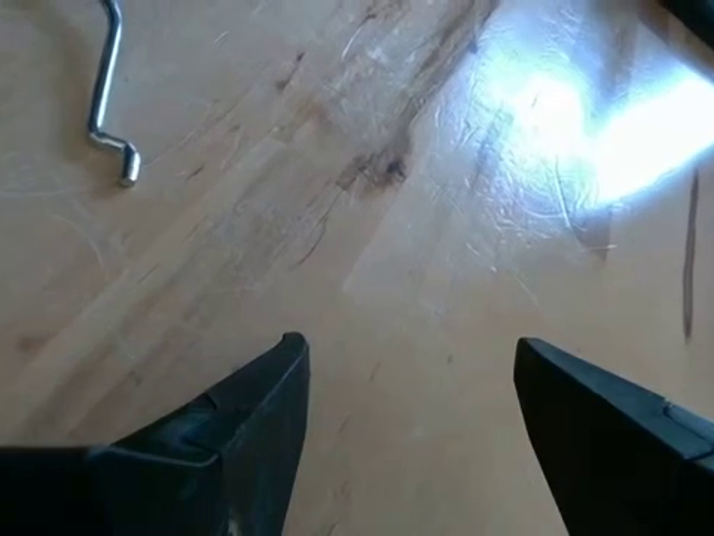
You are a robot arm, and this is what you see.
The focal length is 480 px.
- the spot at pixel (170, 136) camera range: 0.13m.
- the spot at pixel (405, 352) → the spot at pixel (191, 49) length: 0.11m.
- the spot at pixel (325, 49) camera distance: 0.18m.
- the spot at pixel (405, 352) distance to camera: 0.13m.
- nearer item, the spot at pixel (174, 210) vs the spot at pixel (191, 49): The spot at pixel (174, 210).
- the spot at pixel (466, 390) distance from lens: 0.14m.
